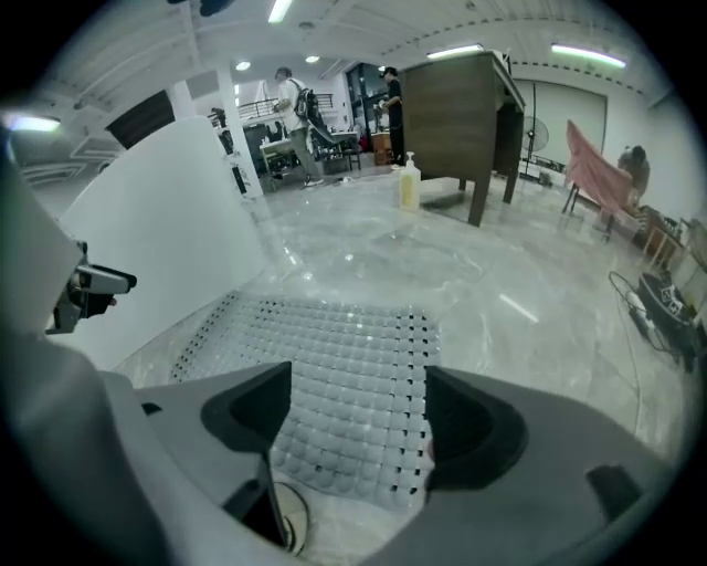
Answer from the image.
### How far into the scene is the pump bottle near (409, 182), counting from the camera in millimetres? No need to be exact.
Approximately 743mm.

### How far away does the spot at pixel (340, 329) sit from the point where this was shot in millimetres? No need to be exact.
Approximately 356mm.

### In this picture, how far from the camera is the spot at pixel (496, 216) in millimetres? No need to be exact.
Approximately 732mm.

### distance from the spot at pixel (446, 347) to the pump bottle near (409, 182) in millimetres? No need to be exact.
Approximately 791mm.

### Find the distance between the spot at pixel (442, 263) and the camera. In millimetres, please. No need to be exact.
Approximately 482mm.

